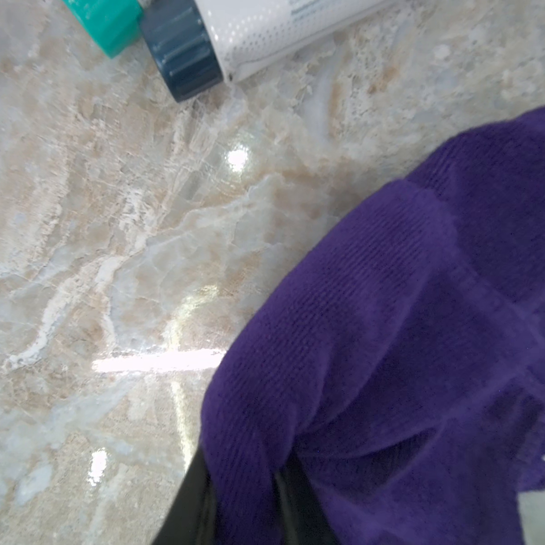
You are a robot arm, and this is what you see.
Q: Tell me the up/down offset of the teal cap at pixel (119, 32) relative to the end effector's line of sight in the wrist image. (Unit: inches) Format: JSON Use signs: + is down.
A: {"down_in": -4.3}
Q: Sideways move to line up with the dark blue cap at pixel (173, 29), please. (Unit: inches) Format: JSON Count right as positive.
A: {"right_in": -1.0}
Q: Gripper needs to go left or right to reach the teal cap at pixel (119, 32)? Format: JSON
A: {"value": "left"}
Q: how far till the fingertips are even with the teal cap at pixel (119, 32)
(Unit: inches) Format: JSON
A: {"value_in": 2.6}
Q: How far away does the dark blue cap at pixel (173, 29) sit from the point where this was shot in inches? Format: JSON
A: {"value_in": 3.8}
